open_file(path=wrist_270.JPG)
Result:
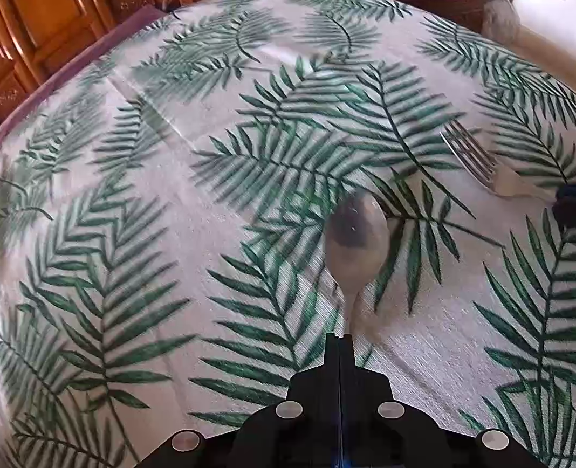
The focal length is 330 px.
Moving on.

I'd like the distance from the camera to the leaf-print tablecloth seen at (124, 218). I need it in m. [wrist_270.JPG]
0.189
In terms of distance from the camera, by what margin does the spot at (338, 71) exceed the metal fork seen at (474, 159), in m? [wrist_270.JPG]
0.062
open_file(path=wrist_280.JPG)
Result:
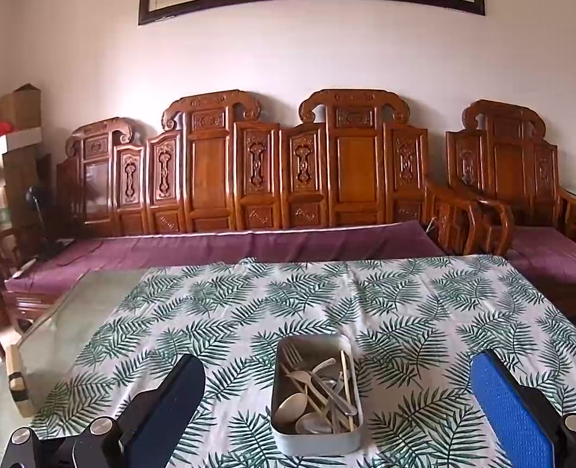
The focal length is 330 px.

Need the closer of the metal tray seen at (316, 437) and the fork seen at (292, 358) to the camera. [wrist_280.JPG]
metal tray
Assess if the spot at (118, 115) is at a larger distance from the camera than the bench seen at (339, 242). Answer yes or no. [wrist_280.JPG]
yes
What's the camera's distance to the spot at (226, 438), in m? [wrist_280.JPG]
0.404
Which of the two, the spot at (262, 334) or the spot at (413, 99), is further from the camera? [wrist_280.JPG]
spot at (413, 99)
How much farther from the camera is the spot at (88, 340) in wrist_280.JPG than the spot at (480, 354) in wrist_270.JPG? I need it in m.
0.520
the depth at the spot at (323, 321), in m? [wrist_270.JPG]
0.137
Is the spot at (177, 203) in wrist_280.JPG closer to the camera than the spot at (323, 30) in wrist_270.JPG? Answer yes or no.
no
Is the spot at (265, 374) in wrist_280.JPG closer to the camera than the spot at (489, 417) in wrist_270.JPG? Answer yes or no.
no
